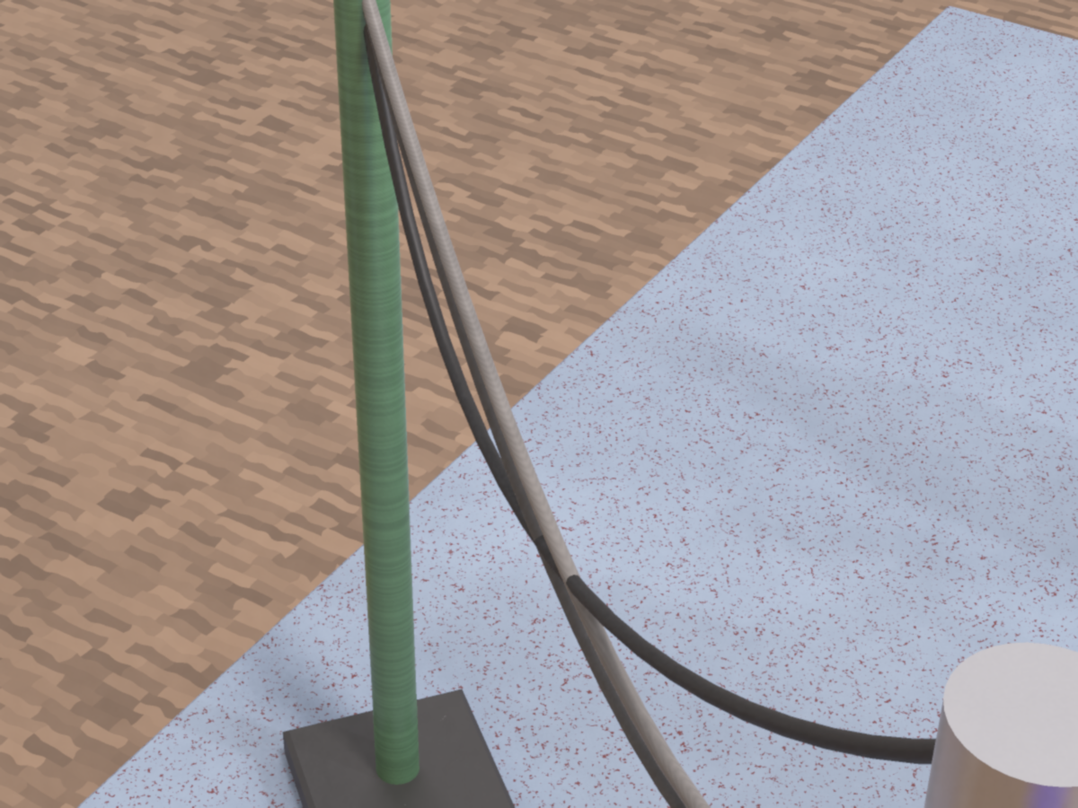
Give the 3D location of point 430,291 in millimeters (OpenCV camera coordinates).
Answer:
(-28, -29, 539)

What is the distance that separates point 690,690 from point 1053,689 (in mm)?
132

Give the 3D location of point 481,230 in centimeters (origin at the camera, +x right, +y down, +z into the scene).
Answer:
(-7.8, -23.3, 277.5)

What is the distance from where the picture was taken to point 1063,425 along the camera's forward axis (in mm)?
911

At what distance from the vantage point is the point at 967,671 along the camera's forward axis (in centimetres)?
26.7

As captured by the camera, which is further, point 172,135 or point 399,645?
point 172,135

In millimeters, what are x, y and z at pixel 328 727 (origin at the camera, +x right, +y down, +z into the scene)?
(-75, 116, 741)

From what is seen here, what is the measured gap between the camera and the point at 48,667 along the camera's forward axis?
6.901ft

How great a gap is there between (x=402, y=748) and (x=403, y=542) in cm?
9.1

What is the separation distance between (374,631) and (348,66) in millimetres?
207

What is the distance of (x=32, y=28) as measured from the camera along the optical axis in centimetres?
323.6

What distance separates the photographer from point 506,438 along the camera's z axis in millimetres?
485

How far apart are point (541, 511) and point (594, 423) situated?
1.441 ft

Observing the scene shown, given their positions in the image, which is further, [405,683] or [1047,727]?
[405,683]

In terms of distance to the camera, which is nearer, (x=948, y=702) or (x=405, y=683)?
(x=948, y=702)

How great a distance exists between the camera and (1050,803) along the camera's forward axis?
9.98 inches

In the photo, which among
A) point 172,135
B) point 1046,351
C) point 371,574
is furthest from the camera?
point 172,135

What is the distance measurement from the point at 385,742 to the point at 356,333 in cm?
17.0

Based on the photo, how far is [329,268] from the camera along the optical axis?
2.697 m

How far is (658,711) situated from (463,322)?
305 millimetres

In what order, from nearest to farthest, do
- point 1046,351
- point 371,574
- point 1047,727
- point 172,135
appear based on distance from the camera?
point 1047,727, point 371,574, point 1046,351, point 172,135

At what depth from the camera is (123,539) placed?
2264 mm

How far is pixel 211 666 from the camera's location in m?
2.106
